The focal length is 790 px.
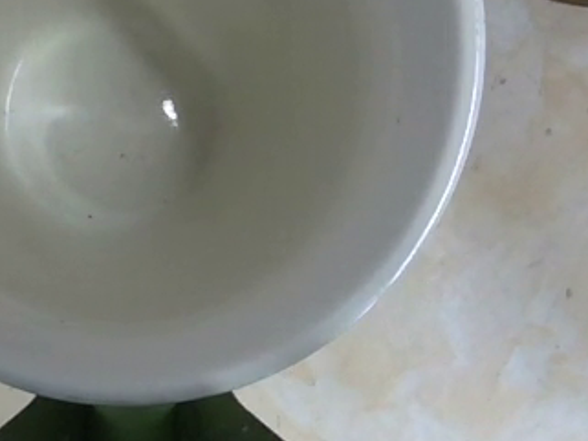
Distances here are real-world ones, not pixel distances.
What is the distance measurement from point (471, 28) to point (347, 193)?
0.94 inches

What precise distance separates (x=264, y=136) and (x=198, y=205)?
0.57 inches

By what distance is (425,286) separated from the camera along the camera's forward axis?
0.218 m

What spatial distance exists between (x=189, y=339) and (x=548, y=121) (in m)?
0.153

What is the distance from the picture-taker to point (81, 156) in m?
0.121

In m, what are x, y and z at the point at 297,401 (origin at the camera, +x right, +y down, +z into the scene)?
(0.000, 0.048, 0.213)

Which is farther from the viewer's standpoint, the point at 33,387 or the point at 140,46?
the point at 140,46

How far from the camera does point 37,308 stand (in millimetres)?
94

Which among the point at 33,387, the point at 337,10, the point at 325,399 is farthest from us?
the point at 325,399

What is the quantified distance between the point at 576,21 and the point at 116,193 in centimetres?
14.7

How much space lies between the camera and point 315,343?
0.095m

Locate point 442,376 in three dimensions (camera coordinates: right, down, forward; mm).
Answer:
(38, 42, 221)

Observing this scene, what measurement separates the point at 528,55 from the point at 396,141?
0.130 m

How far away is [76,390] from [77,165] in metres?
0.044

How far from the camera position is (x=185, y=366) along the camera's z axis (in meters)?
0.093

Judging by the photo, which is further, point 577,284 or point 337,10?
point 577,284

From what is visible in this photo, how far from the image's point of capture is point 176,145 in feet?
0.416

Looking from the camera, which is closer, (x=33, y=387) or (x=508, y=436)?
(x=33, y=387)

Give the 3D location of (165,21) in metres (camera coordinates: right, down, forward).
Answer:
(-0.020, -0.031, 0.123)

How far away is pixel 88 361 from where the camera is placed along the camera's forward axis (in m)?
0.091

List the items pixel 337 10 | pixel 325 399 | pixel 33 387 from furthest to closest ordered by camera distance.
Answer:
pixel 325 399 → pixel 337 10 → pixel 33 387

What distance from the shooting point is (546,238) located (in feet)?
0.736

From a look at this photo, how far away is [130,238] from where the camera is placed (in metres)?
0.118
